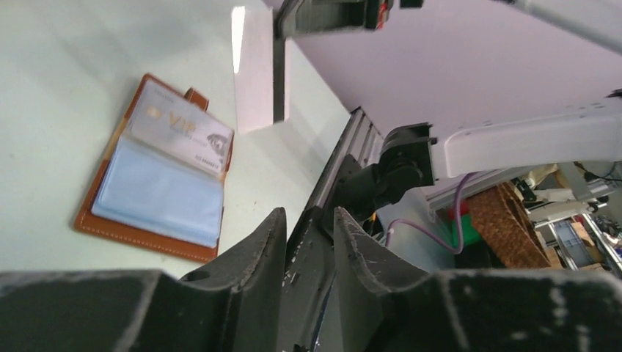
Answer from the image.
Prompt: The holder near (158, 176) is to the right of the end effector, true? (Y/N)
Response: N

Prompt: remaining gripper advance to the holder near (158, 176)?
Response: Approximately 3.2 in

